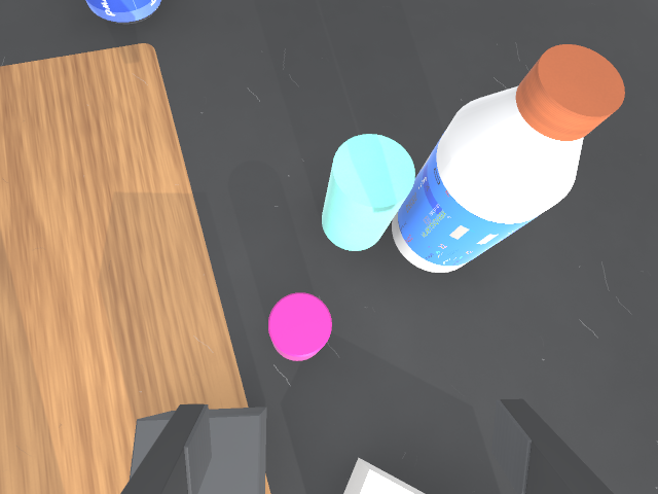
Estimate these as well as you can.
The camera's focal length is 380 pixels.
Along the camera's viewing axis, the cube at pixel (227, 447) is 15.3 cm out.
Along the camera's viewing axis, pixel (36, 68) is 26.0 cm out.
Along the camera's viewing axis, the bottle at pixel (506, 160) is 14.4 cm out.
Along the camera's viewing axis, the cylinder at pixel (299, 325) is 18.4 cm out.
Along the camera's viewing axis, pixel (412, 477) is 20.1 cm out.
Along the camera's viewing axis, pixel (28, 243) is 22.0 cm out.
